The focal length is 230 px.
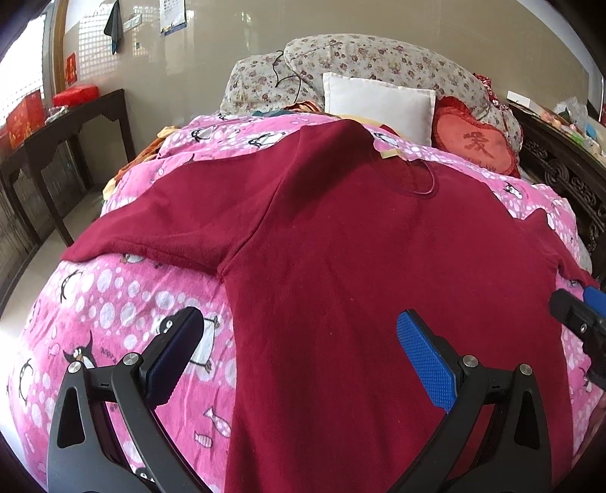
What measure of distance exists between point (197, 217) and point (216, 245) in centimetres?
4.7

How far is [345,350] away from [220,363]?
0.302 feet

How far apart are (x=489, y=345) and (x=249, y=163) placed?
309 millimetres

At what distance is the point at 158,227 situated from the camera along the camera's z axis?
212 millimetres

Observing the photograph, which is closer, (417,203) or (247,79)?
(417,203)

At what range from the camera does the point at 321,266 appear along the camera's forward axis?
0.19m

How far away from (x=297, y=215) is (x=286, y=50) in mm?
889

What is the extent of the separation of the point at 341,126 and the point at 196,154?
0.656 feet

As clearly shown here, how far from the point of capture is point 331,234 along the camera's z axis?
0.682 ft

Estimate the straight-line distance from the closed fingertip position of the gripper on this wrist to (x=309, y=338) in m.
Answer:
0.04

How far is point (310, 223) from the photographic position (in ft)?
0.70

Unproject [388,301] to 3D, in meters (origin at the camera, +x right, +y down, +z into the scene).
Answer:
(0.072, 0.043, 0.176)

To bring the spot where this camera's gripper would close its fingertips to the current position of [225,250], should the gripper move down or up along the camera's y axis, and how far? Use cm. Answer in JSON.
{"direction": "up", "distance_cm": 3.2}

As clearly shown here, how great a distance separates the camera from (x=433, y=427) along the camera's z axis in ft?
0.35

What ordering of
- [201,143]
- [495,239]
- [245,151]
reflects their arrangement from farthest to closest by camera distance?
1. [201,143]
2. [245,151]
3. [495,239]

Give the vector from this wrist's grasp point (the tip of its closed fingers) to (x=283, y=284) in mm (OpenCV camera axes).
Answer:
(-12, -7, 48)

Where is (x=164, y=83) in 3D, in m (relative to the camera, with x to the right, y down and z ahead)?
(-0.813, -0.986, 0.969)

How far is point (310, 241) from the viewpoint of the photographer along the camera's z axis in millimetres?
202

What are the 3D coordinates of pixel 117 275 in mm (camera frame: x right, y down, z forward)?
(-173, 26, 171)

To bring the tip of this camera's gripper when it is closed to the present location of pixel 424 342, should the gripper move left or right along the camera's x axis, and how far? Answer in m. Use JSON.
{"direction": "right", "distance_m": 0.050}

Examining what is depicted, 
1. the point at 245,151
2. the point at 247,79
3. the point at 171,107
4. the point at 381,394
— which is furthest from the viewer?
the point at 171,107

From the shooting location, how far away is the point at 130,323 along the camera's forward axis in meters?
0.15

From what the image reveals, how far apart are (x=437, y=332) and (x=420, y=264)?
0.07 m

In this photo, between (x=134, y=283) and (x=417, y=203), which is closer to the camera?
(x=134, y=283)

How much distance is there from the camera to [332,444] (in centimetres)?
10.8

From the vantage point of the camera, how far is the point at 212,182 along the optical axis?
0.760 feet

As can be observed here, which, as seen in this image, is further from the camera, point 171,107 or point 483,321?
point 171,107
